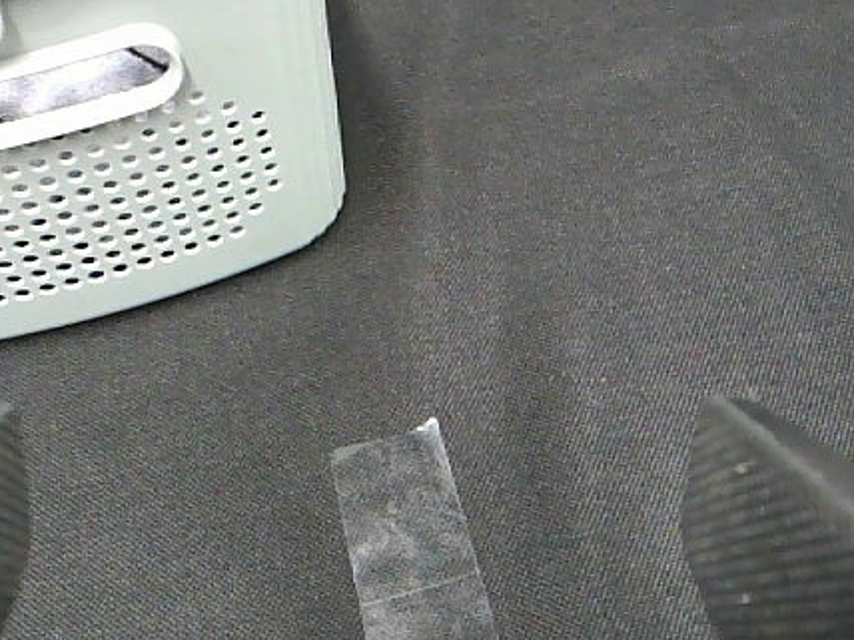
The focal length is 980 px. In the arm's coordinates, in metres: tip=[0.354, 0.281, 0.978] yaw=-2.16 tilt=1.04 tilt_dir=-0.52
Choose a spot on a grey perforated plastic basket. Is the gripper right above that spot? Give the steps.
Grey perforated plastic basket: pixel (122, 194)
Going straight down, the gripper lands: below the picture
Gap right in the picture ≈ -0.106 m
Gap up in the picture ≈ 0.193 m
Picture right, in the arm's axes = (cos(yaw), sin(yaw)) = (cos(-2.16), sin(-2.16)) = (-0.556, -0.831)
Picture up, in the arm's axes = (-sin(yaw), cos(yaw)) = (0.831, -0.556)
Move = gap right · picture right + gap up · picture up = -0.106 · (-0.556, -0.831) + 0.193 · (0.831, -0.556) = (0.219, -0.019) m
New position = tip + move = (0.354, 0.281) + (0.219, -0.019) = (0.573, 0.262) m
Length of the move = √(0.219² + (-0.019)²) = 0.220 m
Lined up (within 0.02 m)? 0.220 ≥ 0.02, so no
